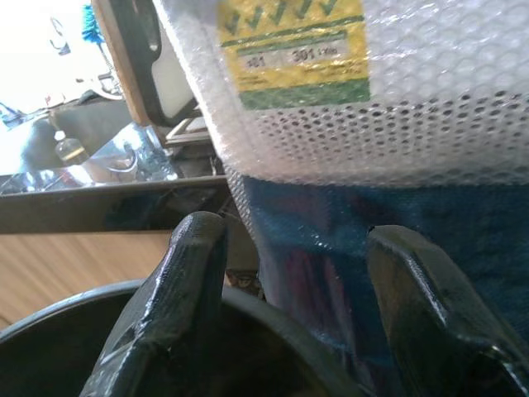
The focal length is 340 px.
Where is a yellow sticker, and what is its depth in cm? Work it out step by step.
Pixel: (296, 53)
Opposite edges: (227, 55), (366, 46)
Apparent size = sqrt((366 - 227)^2 + (55 - 46)^2) = 139 px
True size: about 7.7 cm
Distance = focal length * true size / apparent size = 340 * 7.7 / 139 = 18.8 cm
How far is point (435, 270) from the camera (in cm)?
7.0
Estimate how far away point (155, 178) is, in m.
0.47
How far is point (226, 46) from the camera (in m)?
0.19
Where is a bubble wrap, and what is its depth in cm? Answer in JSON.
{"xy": [441, 120], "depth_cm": 18.0}
